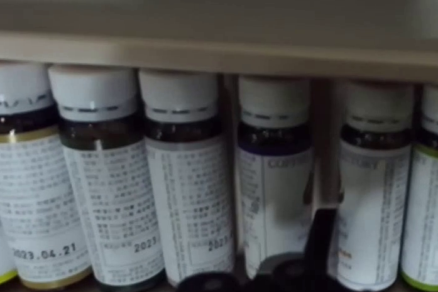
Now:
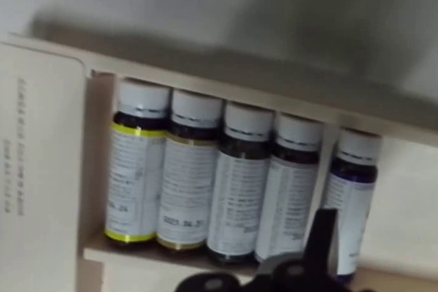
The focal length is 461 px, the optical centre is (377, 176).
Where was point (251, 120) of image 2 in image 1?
[92, 87]
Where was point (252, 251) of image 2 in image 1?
[162, 272]
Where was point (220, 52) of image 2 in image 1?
out of view
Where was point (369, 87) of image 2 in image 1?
[281, 0]
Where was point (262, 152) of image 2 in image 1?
[129, 134]
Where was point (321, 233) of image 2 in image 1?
on the gripper
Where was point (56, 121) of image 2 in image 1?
out of view
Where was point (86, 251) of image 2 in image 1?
out of view
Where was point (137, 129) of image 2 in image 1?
out of view
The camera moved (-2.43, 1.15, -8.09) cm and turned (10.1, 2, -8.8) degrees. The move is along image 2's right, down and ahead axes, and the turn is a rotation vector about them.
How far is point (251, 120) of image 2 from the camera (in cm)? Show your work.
Same point in image 1: (92, 87)
Lens distortion: small
With the camera's turn undone = (92, 87) rotated by (-10.1, -2, 8.8) degrees = (88, 125)
Shift in x = 88 - 251 = -163 px
Pixels from centre = 88 - 377 = -289 px
Depth = (focal length · move right - pixels from centre · move ahead) / shift = (461 · (-2.43) - (-289) · (-8.09)) / (-163) = (-1120.23 - 2338.01) / (-163) = -3458.24 / (-163) = 21.2 cm
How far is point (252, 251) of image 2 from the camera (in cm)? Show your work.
Same point in image 1: (162, 272)
Lens distortion: small
With the camera's turn undone = (162, 272) rotated by (-10.1, -2, 8.8) degrees = (112, 325)
Shift in x = 112 - 252 = -140 px
Pixels from centre = 112 - 377 = -265 px
Depth = (focal length · move right - pixels from centre · move ahead) / shift = (461 · (-2.43) - (-265) · (-8.09)) / (-140) = (-1120.23 - 2143.85) / (-140) = -3264.08 / (-140) = 23.3 cm
